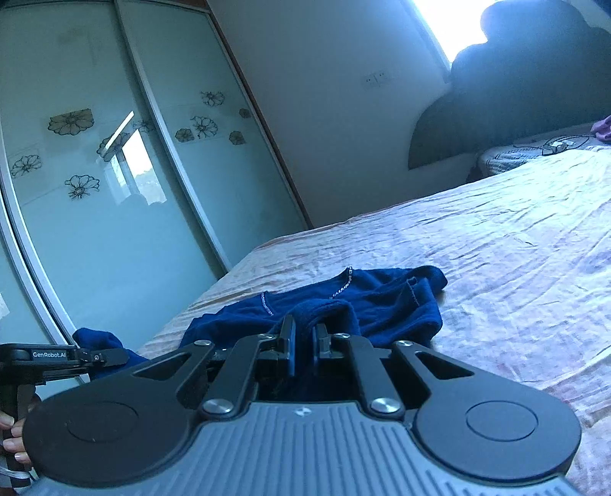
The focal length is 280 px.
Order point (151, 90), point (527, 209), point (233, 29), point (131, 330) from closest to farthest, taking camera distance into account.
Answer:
point (527, 209) < point (131, 330) < point (151, 90) < point (233, 29)

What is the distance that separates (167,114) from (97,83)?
0.39m

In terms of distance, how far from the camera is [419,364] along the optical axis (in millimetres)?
70

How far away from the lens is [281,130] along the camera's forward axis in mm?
1687

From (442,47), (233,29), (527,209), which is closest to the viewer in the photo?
(527,209)

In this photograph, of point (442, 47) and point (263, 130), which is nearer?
point (442, 47)

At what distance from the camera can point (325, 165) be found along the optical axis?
1.68m

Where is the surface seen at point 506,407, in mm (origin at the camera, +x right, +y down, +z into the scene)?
(46, 35, 46)

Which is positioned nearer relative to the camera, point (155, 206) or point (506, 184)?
point (506, 184)

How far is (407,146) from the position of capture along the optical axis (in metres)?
1.43

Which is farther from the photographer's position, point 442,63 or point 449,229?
point 442,63

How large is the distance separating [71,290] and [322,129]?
59.47 inches

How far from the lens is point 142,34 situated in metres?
0.97

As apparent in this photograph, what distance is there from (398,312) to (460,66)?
149.6 centimetres

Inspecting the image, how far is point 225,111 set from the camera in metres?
1.43

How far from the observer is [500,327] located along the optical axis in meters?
0.23

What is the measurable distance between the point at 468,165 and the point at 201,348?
1631mm

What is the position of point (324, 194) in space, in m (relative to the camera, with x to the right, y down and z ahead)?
(0.132, -0.383, 1.762)

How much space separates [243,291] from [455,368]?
23.59 inches

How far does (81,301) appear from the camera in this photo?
694 mm

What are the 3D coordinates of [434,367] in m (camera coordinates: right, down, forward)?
(0.038, 0.033, 0.072)

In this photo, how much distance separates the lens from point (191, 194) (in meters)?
1.12

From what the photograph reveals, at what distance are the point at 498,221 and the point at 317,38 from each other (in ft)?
5.11
